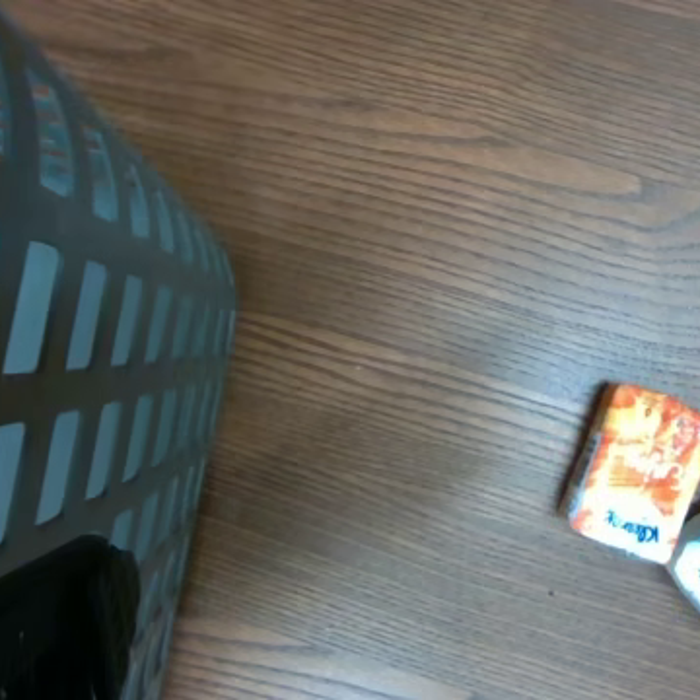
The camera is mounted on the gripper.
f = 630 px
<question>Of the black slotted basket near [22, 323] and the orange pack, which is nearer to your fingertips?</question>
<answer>The black slotted basket</answer>
